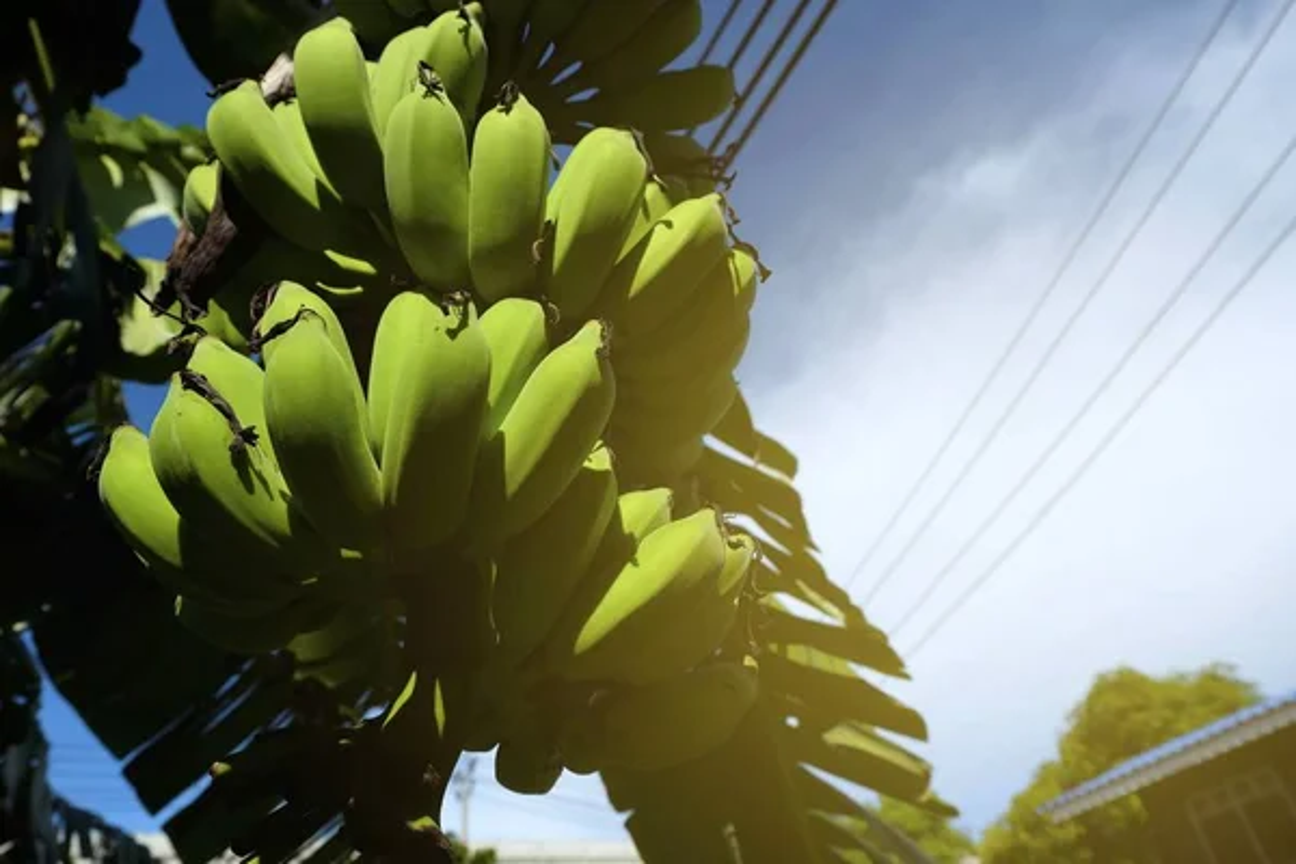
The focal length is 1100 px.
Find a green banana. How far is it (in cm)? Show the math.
Location: (428, 415)
Opposite edges: (420, 551), (430, 299)
Span in pixels = sqrt((430 - 420)^2 + (551 - 299)^2) = 252 px
True span ≈ 10.7 cm
Distance from the camera = focal length * true span / span in pixels = 1100 * 10.7 / 252 = 46.7 cm
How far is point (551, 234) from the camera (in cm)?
57.6
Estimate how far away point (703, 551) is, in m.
0.510
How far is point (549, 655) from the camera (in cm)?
50.0
